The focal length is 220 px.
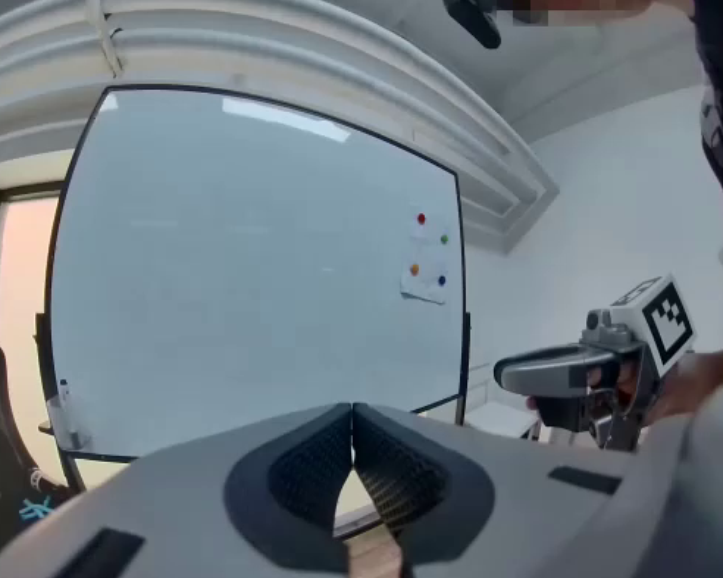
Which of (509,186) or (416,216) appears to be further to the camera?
(509,186)

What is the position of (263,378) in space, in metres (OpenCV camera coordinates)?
(-0.209, 0.194, 0.429)

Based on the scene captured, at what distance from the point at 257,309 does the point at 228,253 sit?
0.435ft

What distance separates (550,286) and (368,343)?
4.853ft

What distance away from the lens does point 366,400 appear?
0.557 metres

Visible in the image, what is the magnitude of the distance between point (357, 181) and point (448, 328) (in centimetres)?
55.3

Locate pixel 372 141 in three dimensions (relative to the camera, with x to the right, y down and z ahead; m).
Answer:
(0.039, -0.451, 0.614)

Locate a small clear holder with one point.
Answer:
(62, 415)

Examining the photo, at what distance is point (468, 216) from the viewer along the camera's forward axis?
1.461 metres

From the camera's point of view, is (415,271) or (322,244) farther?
(415,271)

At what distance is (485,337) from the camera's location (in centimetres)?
148.2

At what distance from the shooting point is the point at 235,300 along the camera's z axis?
412mm

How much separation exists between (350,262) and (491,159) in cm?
117.1

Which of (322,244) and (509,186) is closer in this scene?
(322,244)

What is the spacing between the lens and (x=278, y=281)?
461 millimetres

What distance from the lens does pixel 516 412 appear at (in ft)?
4.045

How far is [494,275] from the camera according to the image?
157.3 cm

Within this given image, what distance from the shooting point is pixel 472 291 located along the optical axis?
143.7 cm
